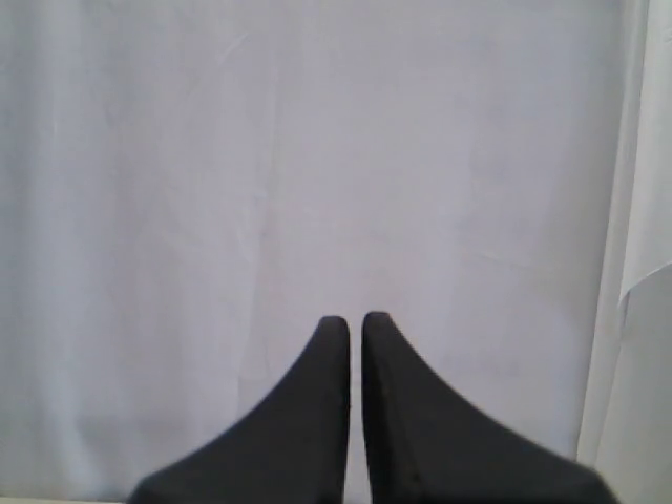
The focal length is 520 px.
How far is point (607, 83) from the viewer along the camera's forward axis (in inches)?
27.17

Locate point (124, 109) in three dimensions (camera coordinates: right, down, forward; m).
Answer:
(-0.287, -0.166, 0.709)

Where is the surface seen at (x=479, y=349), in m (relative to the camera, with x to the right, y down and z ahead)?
(0.199, 0.162, 0.716)

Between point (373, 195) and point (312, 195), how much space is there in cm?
8.3

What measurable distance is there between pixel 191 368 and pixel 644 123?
66.8 centimetres

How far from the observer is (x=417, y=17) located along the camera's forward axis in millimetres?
693

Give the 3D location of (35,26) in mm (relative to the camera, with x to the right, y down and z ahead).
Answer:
(-409, -279, 711)

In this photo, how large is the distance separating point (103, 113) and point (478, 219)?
53.0cm

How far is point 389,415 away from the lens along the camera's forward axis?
0.077 metres

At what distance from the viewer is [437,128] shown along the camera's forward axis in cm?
69.8

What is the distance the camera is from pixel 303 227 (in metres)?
0.710

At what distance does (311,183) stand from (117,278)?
0.300 metres

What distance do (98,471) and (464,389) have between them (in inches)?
20.80

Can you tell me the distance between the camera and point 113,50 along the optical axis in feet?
2.322

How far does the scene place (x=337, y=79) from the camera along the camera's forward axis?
0.699 m

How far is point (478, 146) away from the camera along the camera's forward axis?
69.9 cm

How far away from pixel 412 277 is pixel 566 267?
20.8 centimetres

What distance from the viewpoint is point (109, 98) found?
0.710m
